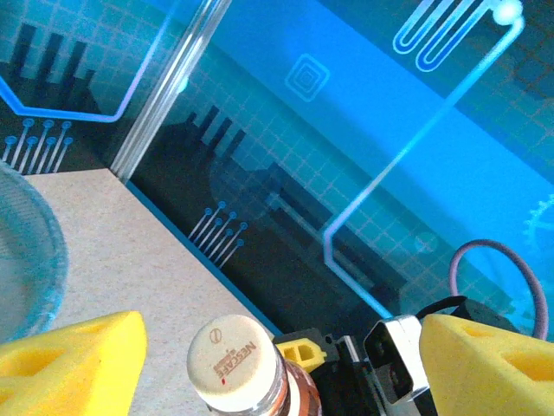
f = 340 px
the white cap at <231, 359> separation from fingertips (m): 0.037
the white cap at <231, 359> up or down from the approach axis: down
